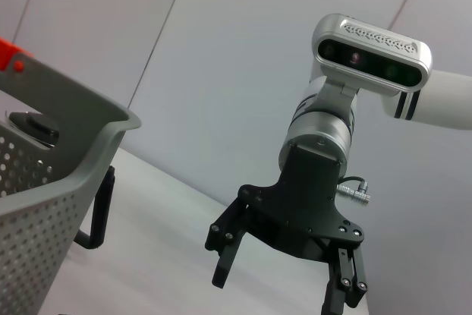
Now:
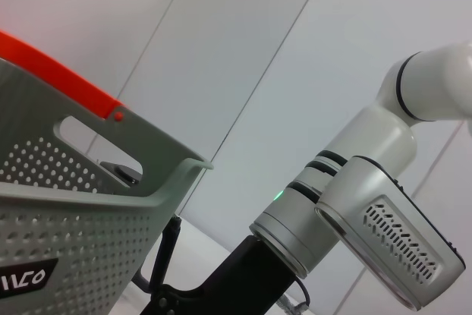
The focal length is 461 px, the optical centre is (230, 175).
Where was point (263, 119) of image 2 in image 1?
[191, 31]
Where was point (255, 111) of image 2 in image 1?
[181, 22]
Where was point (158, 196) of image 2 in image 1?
[80, 175]
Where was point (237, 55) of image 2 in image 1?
out of view
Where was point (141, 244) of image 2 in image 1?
[70, 222]
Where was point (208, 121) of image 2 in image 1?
[130, 37]
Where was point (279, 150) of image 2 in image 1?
[211, 65]
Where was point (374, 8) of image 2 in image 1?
out of view
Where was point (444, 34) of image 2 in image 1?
out of view
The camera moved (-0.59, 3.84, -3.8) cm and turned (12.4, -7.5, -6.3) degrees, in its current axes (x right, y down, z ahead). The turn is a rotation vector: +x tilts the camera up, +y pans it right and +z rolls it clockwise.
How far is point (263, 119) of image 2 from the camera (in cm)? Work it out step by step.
Match in image 1: (191, 31)
Lens distortion: small
Corrected for the turn = (191, 31) rotated by (-12.4, 7.5, 6.3) degrees = (262, 135)
Parallax in y = 135 - 119 = 16 px
Pixels from centre = 135 - 175 = -40 px
Depth = (focal length * move down - pixels from centre * move ahead) / parallax = (461 * 3.84 - (-40) * (-3.8)) / 16 = (1770.24 - 152) / 16 = 1618.24 / 16 = 101.1 cm
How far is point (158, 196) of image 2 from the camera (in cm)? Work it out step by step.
Match in image 1: (80, 175)
Lens distortion: small
Corrected for the turn = (80, 175) rotated by (-12.4, 7.5, 6.3) degrees = (138, 261)
Parallax in y = 261 - 196 = 65 px
Pixels from centre = 261 - 175 = 86 px
Depth = (focal length * move down - pixels from centre * move ahead) / parallax = (461 * 3.84 - 86 * (-3.8)) / 65 = (1770.24 - (-326.8)) / 65 = 2097.04 / 65 = 32.3 cm
